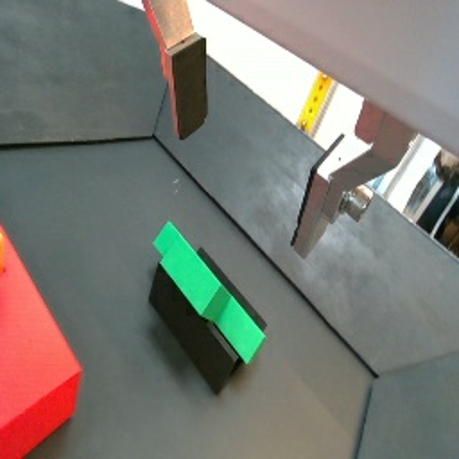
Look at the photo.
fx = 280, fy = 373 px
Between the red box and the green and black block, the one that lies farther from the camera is the green and black block.
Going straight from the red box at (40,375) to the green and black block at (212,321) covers 16.5 centimeters.
